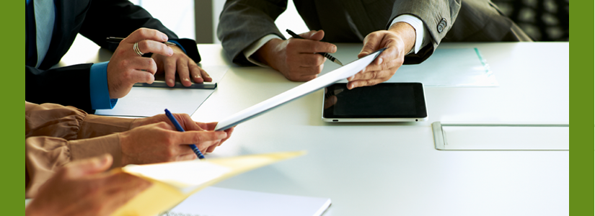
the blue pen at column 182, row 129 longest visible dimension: 12 cm
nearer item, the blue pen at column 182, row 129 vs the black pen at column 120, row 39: the blue pen
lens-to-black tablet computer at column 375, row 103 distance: 127 cm
